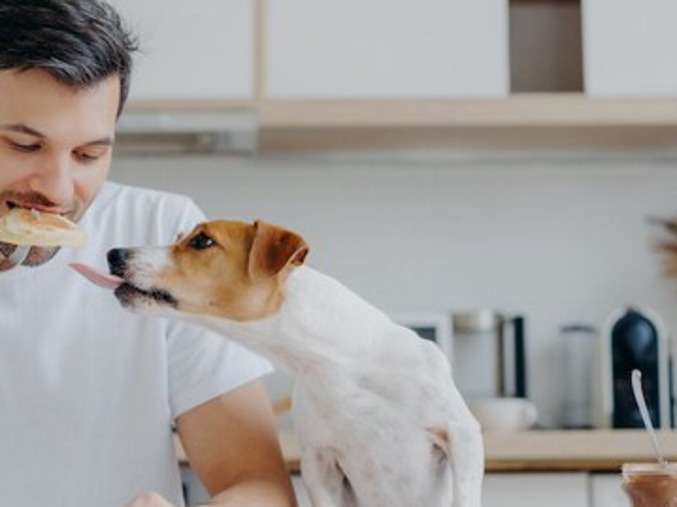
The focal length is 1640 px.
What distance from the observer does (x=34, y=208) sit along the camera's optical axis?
5.88ft

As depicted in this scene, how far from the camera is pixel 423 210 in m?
3.83

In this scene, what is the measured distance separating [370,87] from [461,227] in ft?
1.59

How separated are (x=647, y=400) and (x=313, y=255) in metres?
0.82

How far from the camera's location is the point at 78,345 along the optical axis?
1.93 meters

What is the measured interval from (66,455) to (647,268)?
219 centimetres

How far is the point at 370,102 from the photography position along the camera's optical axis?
3490 mm

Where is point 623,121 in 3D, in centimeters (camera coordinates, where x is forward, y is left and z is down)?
(349, -60, -28)

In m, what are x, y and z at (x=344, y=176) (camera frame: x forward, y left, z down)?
(3.83, -0.01, -0.18)

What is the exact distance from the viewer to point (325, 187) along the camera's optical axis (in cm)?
382

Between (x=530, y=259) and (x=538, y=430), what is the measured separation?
523 mm

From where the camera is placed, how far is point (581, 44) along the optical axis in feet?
12.5

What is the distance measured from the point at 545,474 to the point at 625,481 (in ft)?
6.00

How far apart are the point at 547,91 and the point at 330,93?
24.1 inches

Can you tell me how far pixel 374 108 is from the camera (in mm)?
3485

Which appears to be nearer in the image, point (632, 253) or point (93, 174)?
point (93, 174)

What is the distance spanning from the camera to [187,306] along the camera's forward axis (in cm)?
166

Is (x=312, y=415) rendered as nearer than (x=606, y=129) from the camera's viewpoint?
Yes

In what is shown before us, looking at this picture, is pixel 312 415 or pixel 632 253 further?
pixel 632 253

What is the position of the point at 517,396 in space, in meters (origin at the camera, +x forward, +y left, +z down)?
(3.64, -0.39, 0.31)

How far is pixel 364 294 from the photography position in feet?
12.5
